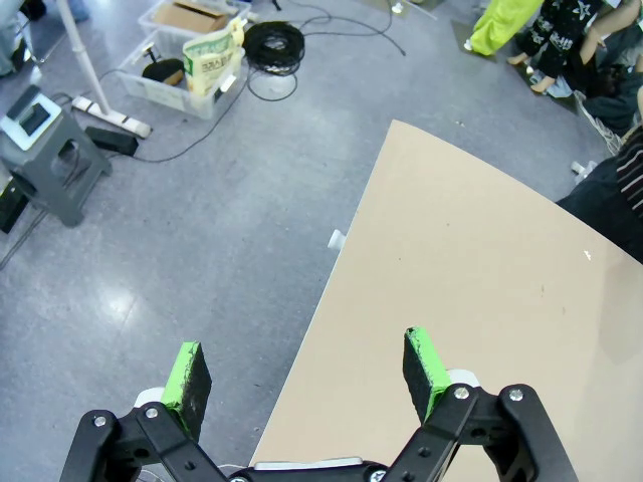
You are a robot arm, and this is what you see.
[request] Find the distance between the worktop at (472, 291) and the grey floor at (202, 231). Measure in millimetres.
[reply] Roughly 1240 millimetres.
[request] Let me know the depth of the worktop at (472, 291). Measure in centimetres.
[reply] Its depth is about 48.1 centimetres.
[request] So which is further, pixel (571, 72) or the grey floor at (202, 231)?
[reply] It would be pixel (571, 72).
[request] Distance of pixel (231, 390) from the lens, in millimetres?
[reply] It's about 1285 millimetres away.
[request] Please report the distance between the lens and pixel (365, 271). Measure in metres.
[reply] Roughly 0.463 metres from the viewpoint.
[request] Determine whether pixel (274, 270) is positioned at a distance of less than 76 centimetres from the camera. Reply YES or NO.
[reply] NO.
